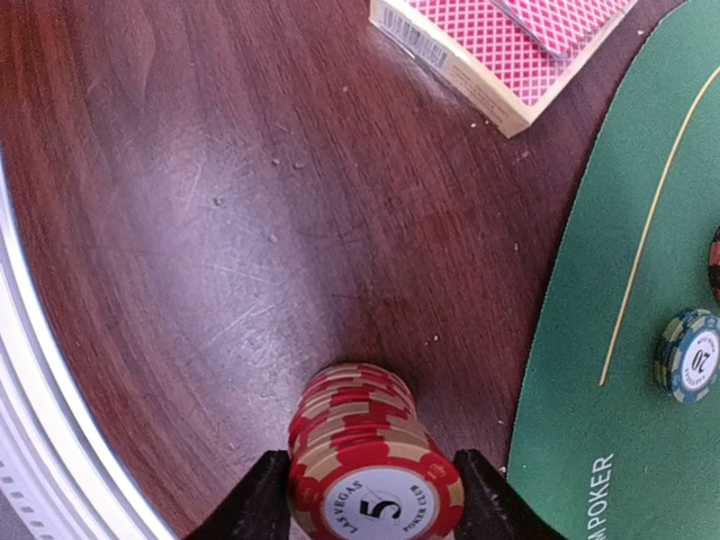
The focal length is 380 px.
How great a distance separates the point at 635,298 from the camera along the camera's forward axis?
0.405 ft

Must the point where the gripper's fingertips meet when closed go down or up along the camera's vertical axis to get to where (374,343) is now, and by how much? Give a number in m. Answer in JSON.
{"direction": "up", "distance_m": 0.029}

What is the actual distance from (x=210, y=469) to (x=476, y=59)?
0.577ft

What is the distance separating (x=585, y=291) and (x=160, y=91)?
0.568 ft

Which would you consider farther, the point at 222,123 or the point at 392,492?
the point at 222,123

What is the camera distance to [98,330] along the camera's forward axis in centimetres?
12.6

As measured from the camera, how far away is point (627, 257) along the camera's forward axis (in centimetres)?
12.2

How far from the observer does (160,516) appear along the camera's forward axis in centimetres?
13.5

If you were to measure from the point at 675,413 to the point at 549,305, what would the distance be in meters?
0.10

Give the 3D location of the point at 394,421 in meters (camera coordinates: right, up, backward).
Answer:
(0.007, -0.036, -0.083)

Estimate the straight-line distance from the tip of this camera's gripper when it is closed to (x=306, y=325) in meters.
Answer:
0.05

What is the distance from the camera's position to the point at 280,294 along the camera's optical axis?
0.410 ft

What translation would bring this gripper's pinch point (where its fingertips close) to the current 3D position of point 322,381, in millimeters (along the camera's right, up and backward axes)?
(-15, 19, -21)

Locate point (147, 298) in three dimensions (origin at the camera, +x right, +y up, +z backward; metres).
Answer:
(-0.080, -0.012, -0.125)

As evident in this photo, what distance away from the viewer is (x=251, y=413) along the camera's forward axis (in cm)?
12.9

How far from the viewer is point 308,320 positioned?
0.13 metres

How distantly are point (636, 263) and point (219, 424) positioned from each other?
171 millimetres

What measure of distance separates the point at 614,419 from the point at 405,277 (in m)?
0.11

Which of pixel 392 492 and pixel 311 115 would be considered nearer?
pixel 392 492

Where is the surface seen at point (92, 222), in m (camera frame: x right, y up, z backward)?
(-0.106, 0.017, -0.122)

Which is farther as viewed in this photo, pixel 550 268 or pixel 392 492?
pixel 550 268

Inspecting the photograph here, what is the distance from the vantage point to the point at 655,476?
0.435 ft

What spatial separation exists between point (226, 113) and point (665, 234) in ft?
0.57

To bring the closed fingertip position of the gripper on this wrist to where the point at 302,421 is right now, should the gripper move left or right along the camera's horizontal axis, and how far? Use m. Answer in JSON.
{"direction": "left", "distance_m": 0.019}

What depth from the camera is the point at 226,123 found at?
11.9 centimetres
